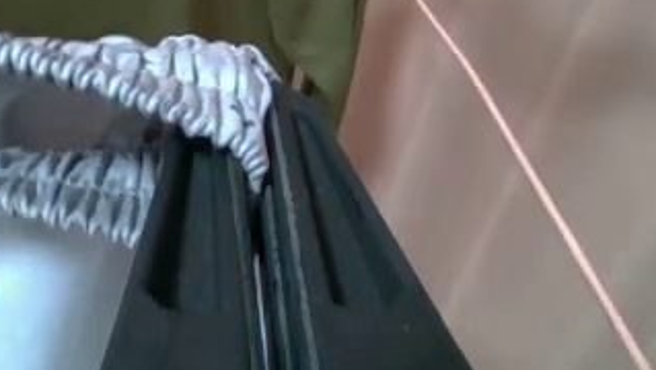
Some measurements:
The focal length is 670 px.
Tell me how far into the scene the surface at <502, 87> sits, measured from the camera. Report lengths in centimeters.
58 centimeters
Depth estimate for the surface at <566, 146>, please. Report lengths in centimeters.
59 centimeters
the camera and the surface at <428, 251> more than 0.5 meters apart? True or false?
true
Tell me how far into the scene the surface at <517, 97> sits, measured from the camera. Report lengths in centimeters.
58 centimeters
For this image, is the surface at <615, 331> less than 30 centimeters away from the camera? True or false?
false
